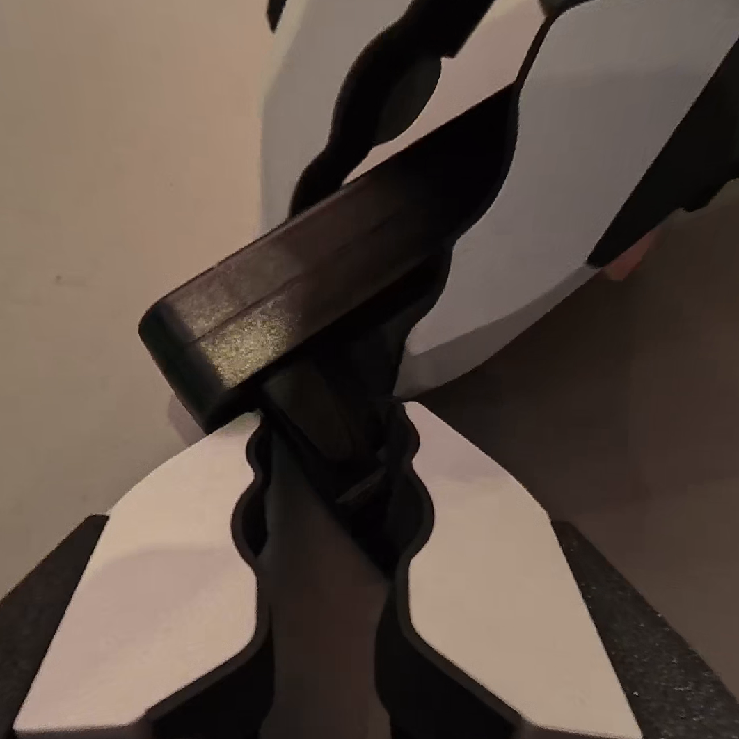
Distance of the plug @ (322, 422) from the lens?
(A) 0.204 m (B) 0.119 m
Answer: B
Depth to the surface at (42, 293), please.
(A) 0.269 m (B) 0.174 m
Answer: B
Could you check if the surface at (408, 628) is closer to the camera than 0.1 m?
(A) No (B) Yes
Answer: B
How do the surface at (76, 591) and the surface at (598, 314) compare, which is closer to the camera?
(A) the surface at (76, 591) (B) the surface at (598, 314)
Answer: A
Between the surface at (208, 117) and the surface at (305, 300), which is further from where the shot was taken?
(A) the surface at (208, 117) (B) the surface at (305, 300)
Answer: A
